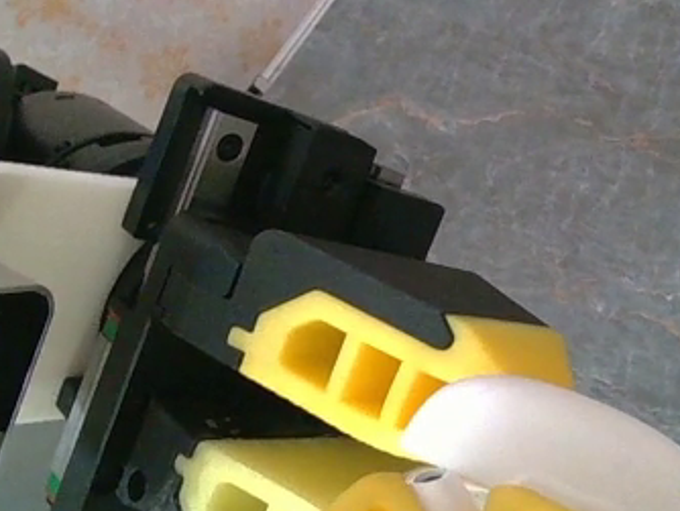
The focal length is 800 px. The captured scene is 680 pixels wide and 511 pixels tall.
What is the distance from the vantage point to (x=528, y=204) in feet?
1.58

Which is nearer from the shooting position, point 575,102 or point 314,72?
point 575,102

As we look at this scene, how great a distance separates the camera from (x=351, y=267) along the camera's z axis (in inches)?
5.19

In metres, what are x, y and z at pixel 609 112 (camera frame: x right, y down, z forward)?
(0.164, -0.087, 0.464)

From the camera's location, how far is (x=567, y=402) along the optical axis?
0.10 meters

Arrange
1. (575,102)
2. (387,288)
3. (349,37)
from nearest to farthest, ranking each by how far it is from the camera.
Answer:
(387,288) < (575,102) < (349,37)

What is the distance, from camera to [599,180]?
1.490 ft

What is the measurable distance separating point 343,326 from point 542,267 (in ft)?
1.14

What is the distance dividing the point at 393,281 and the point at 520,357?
0.02 meters

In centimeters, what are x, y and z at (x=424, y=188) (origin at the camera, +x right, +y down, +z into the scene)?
(5.9, -4.6, 54.3)

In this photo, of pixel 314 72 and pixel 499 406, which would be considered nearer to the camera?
pixel 499 406

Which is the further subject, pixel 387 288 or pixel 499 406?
pixel 387 288

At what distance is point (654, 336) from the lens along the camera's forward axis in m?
0.40

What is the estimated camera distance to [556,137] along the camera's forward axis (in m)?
0.48

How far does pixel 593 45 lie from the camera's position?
0.49 metres

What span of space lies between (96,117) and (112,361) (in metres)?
0.10

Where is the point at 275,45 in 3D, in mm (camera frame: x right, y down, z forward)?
(-60, -203, 782)

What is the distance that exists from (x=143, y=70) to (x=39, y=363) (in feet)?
2.01

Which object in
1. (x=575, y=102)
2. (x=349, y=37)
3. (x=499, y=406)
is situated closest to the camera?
(x=499, y=406)

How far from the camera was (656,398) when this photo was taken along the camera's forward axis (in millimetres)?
391

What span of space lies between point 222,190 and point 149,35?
1.975ft

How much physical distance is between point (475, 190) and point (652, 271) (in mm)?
138

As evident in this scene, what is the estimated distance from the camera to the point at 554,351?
13.7 centimetres
